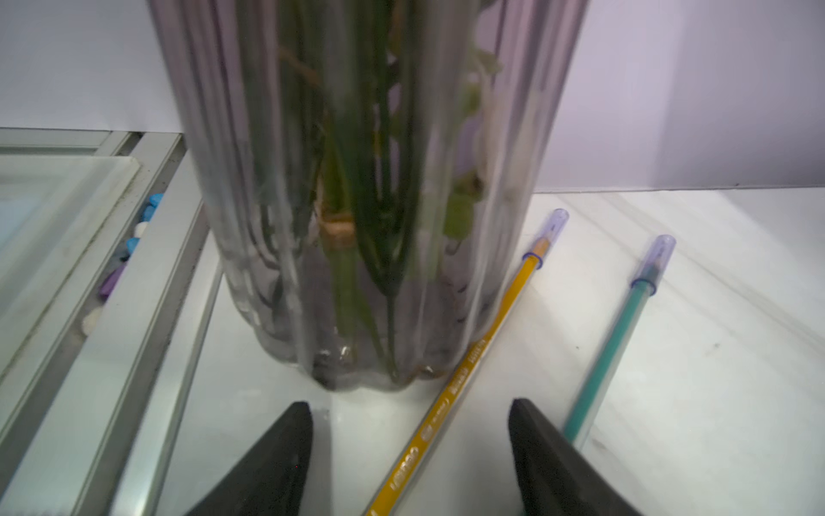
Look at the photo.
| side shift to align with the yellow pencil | Right by 0.2 inches. |
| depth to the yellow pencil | 3.9 inches. |
